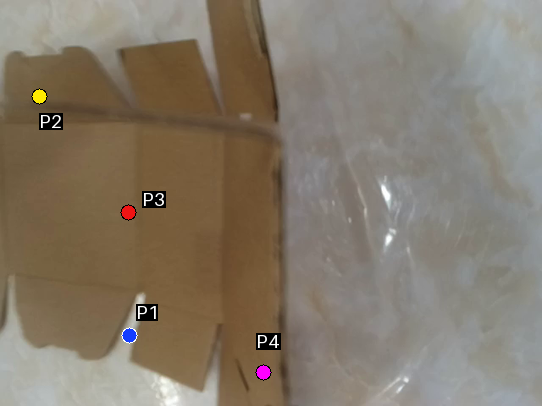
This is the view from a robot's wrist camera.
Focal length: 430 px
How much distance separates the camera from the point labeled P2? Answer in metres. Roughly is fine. 0.27 m.
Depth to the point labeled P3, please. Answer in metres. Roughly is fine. 0.25 m.
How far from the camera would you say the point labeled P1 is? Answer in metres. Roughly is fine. 0.25 m.
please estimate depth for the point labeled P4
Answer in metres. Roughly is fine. 0.23 m.
